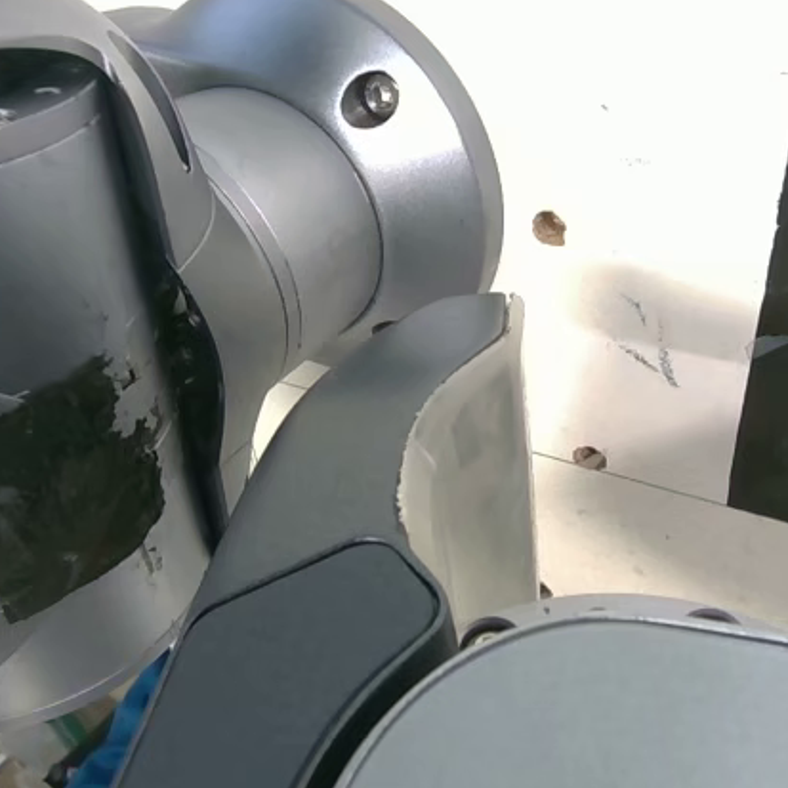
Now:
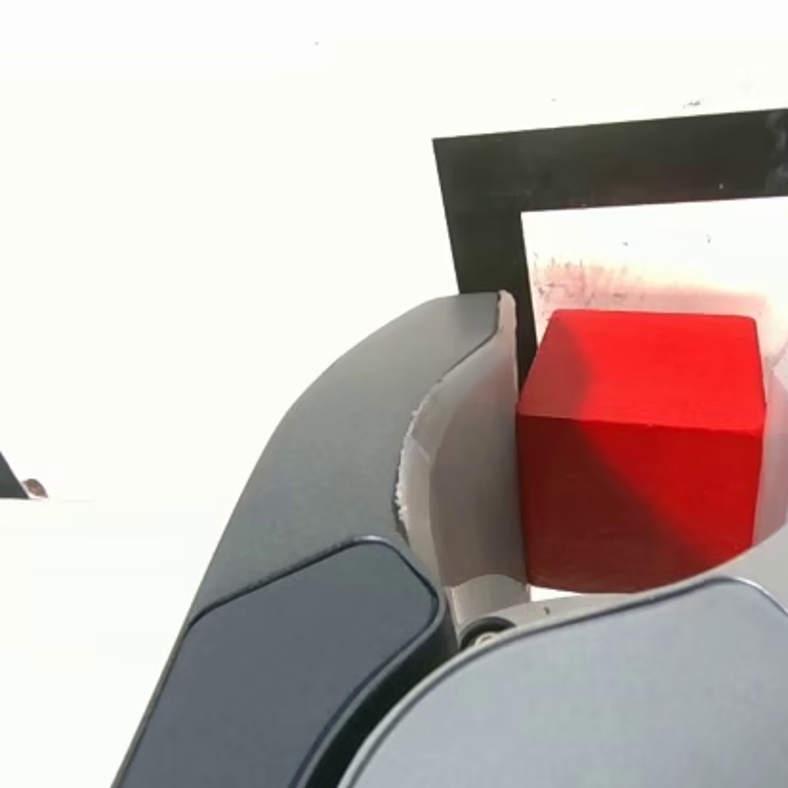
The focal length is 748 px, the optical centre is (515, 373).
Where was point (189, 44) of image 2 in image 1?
out of view
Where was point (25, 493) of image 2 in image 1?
out of view
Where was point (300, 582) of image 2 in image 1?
on the gripper
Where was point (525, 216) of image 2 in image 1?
out of view
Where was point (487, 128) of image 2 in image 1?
out of view
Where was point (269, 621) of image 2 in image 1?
on the gripper
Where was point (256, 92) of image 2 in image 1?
out of view
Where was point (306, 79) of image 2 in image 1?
out of view
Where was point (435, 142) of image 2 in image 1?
out of view
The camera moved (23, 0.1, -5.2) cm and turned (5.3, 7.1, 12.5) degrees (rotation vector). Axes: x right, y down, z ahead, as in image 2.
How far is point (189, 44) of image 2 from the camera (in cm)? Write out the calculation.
Match in image 1: out of view, so can't triangulate
Depth ≈ 16.4 cm
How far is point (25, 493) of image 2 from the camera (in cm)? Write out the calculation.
Match in image 1: out of view, so can't triangulate
Depth ≈ 25.6 cm
